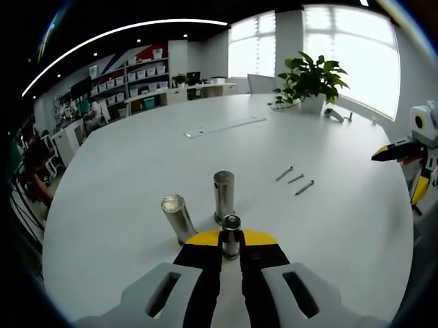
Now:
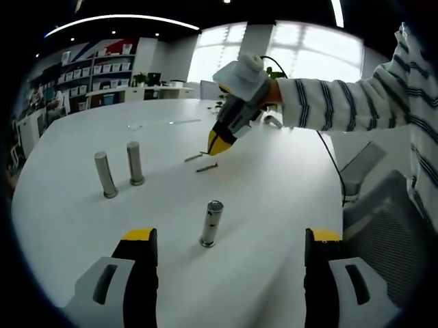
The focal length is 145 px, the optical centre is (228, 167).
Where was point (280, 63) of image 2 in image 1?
[319, 49]
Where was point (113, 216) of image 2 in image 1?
hidden
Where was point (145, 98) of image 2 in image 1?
[188, 97]
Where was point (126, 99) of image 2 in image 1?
[168, 101]
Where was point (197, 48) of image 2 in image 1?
[230, 43]
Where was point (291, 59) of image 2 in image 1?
[329, 44]
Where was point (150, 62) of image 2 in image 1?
[185, 62]
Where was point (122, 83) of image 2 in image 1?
[161, 85]
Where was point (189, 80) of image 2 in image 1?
[230, 76]
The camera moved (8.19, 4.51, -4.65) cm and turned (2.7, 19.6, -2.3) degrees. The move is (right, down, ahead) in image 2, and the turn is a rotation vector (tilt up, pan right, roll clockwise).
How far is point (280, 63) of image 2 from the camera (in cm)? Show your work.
In image 1: (319, 49)
Lens distortion: too large to triangulate
Depth: about 203.6 cm
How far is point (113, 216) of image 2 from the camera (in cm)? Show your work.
In image 1: hidden, so can't triangulate
Depth: about 13.4 cm
